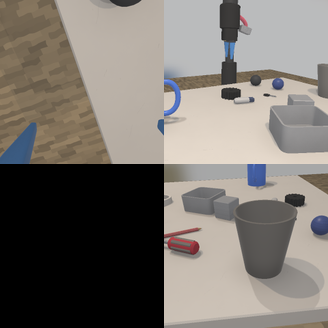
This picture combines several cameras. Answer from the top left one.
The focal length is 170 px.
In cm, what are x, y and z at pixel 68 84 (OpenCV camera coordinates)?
(-9.7, 2.1, 115.6)

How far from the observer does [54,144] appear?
4.282 feet

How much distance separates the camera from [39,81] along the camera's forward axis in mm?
1123

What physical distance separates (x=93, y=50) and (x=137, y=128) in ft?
0.387

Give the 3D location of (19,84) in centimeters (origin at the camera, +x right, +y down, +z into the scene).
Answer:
(-43.7, 1.8, 111.2)

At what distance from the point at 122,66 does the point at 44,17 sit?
0.931 metres

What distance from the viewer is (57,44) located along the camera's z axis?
41.64 inches

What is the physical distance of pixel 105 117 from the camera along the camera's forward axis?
0.691ft

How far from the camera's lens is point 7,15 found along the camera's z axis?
965 millimetres

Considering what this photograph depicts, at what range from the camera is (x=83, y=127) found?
4.215ft

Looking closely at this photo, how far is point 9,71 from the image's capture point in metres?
1.075

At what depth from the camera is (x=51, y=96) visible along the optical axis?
117.0 cm

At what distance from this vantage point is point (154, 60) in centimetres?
19.3

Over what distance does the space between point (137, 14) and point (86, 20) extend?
52mm

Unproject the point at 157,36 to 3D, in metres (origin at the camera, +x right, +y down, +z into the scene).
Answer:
(0.079, -0.048, 0.185)
